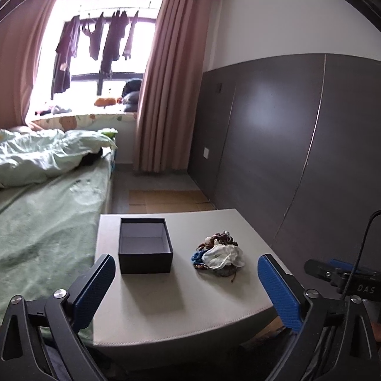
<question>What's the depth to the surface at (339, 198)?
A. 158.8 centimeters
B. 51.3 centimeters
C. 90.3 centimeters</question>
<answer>B.</answer>
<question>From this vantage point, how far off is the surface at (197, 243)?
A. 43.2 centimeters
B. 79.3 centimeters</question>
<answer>A.</answer>
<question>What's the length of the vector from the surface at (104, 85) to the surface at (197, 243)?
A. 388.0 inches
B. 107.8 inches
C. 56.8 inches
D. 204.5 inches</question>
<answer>B.</answer>
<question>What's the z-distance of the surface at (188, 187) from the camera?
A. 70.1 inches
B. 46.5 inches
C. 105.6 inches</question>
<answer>A.</answer>
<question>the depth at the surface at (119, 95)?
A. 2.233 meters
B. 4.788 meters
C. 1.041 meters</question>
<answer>A.</answer>
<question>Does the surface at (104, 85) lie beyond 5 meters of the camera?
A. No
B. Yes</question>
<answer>A.</answer>
